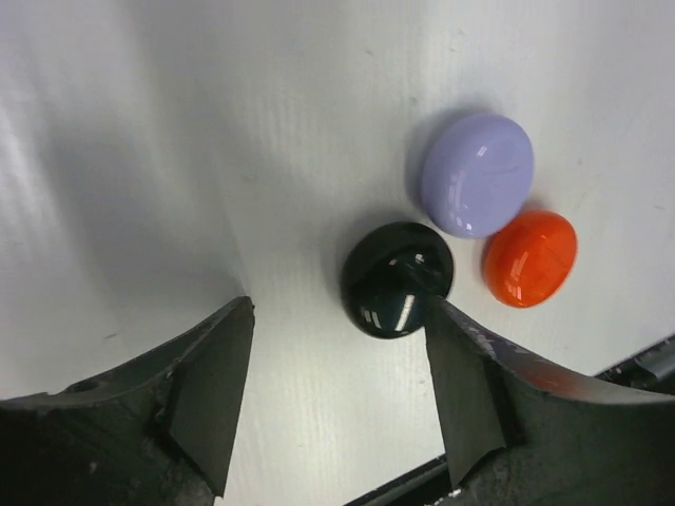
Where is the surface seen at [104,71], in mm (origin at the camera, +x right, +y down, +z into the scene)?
(-61, -46, 104)

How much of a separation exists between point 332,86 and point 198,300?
0.08 metres

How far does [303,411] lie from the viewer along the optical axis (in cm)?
18.3

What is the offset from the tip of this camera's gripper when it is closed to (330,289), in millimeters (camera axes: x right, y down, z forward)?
(-3, -4, 14)

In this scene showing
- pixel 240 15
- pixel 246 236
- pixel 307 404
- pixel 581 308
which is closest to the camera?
pixel 240 15

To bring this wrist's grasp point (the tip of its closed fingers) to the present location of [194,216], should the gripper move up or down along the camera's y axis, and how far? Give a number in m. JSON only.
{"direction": "up", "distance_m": 0.030}

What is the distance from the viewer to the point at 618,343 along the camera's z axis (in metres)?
0.30

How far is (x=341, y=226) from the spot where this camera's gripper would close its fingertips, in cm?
2.9

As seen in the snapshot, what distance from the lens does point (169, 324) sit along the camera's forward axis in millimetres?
138

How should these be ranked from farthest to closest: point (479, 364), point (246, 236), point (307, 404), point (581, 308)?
point (581, 308) > point (307, 404) > point (246, 236) > point (479, 364)

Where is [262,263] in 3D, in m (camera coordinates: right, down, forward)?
(-0.029, 0.004, 0.145)

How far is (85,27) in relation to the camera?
0.10 metres

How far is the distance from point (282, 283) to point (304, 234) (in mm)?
20

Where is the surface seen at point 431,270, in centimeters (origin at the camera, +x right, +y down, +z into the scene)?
(3.4, 0.7, 15.8)

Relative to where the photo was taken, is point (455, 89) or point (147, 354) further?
point (455, 89)

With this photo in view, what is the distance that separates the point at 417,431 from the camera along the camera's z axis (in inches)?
9.03

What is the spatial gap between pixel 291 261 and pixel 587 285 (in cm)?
19.7

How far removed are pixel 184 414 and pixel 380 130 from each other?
10.9 cm

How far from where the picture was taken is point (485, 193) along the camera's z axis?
0.15 m

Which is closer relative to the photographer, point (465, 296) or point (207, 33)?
point (207, 33)

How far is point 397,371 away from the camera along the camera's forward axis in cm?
20.1

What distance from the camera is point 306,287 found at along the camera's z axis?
157 mm

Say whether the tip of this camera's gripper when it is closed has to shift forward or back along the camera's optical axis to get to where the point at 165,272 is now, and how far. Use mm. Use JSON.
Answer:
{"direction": "back", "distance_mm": 18}

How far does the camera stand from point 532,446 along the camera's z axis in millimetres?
67

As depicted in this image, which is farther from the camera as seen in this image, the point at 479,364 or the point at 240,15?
the point at 240,15

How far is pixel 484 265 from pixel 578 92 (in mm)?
88

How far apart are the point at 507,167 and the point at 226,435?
0.13m
